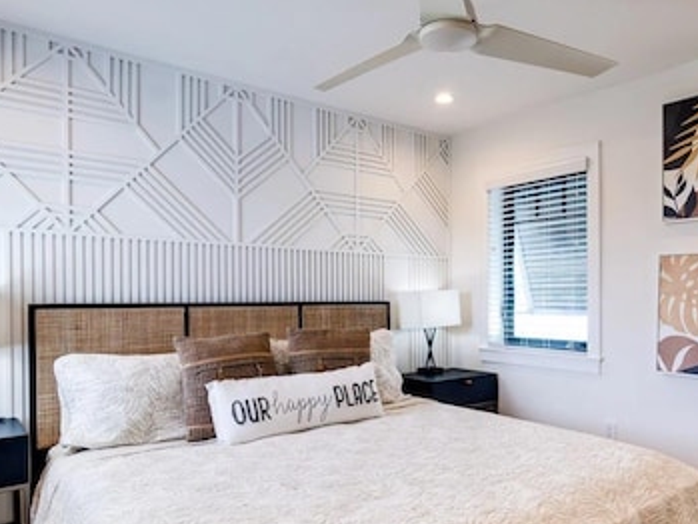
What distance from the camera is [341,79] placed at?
266cm

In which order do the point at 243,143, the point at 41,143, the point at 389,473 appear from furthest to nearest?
the point at 243,143
the point at 41,143
the point at 389,473

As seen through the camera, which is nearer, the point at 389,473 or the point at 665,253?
the point at 389,473

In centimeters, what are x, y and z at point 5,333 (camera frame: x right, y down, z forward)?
(-165, 36, 311)

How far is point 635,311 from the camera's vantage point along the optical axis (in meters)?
3.37

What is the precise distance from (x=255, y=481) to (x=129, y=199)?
6.46 feet

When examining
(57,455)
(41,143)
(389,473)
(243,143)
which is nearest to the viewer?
(389,473)

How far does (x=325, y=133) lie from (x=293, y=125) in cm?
25

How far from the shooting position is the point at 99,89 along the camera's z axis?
3.44 m

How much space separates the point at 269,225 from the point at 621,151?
2311 mm

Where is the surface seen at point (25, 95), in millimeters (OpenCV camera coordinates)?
(-1573, -811, 3249)

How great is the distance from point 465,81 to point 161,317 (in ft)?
7.51

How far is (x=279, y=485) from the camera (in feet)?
6.80

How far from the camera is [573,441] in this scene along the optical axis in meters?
2.41

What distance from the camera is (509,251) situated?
4380mm

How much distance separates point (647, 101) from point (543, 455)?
2342 millimetres

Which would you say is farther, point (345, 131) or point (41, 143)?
point (345, 131)

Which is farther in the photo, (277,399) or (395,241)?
(395,241)

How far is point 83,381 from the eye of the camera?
284 centimetres

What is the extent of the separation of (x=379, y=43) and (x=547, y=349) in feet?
7.57

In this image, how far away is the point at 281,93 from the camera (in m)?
3.98

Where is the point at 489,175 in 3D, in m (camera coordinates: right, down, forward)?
(1.11, -0.67, 4.47)

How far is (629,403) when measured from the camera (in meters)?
3.38
